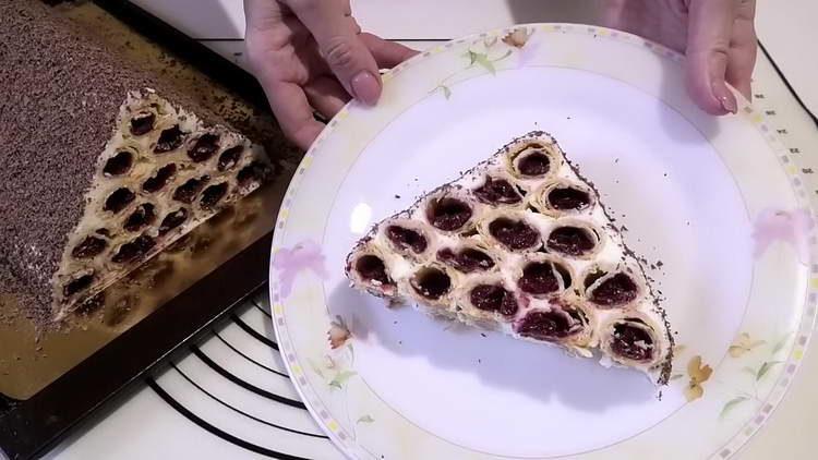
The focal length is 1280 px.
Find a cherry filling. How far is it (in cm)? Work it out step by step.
Pixel: (550, 325)
Edge pixels: (517, 326), (581, 323)
Apparent size = √((581 - 517)² + (326 - 323)²) = 64 px
Actual size ≈ 2.9 cm
Distance from the camera = focal length · actual size / apparent size = 1280 · 2.9 / 64 = 58.0 cm
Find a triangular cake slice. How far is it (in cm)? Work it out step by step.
Pixel: (522, 259)
Edge pixels: (392, 217), (663, 312)
Apparent size = √((663 - 392)² + (312 - 217)²) = 287 px
Actual size ≈ 13.5 cm
Distance from the camera = focal length · actual size / apparent size = 1280 · 13.5 / 287 = 60.2 cm
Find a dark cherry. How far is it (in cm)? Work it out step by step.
Pixel: (514, 233)
Edge pixels: (489, 225), (539, 242)
Apparent size = √((539 - 489)² + (242 - 225)²) = 53 px
Actual size ≈ 2.5 cm
Distance from the camera = focal length · actual size / apparent size = 1280 · 2.5 / 53 = 60.4 cm
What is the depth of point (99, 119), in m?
0.655
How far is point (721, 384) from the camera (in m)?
0.577
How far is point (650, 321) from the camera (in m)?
0.577
